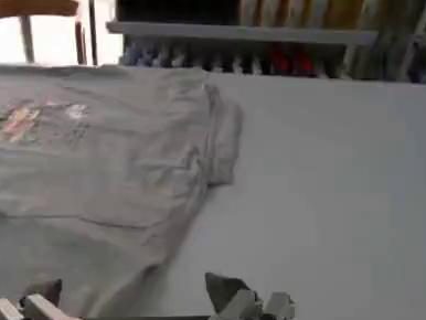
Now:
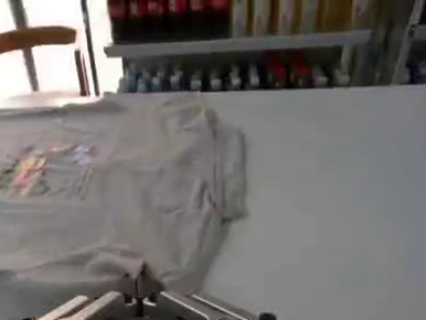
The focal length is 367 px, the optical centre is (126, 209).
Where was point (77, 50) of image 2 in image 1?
[78, 23]
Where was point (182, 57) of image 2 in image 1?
[185, 42]
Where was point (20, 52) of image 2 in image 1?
[18, 19]
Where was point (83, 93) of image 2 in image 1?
[81, 63]
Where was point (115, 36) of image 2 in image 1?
[118, 13]
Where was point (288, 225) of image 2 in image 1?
[283, 195]
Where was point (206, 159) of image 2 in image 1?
[204, 127]
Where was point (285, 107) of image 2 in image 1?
[287, 88]
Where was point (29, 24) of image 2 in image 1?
out of view
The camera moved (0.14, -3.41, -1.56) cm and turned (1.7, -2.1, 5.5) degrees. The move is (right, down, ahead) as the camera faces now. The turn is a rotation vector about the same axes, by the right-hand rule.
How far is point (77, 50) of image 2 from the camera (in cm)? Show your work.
Match in image 1: (78, 23)
Lens distortion: small
Corrected for the turn = (78, 23) rotated by (-1.7, 2.1, -5.5) degrees = (75, 42)
Parallax in y = 42 - 50 = -8 px, too small to triangulate
Depth by eye ≈ 149.0 cm
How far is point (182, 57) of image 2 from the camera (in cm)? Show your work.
Match in image 1: (185, 42)
Lens distortion: small
Corrected for the turn = (185, 42) rotated by (-1.7, 2.1, -5.5) degrees = (182, 49)
Parallax in y = 49 - 57 = -8 px, too small to triangulate
Depth by eye ≈ 151.4 cm
